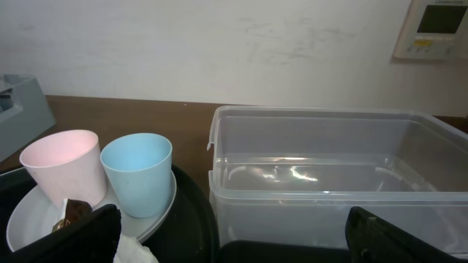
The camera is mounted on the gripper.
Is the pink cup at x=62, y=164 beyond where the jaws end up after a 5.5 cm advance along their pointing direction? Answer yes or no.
yes
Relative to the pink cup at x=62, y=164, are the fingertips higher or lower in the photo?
lower
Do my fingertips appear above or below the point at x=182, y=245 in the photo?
above
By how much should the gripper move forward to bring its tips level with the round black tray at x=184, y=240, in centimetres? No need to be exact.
12 cm
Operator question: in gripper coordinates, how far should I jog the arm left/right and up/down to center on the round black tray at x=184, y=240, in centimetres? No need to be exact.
left: 5 cm, then down: 15 cm
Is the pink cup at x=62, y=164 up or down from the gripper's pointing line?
down
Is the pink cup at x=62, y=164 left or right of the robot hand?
left
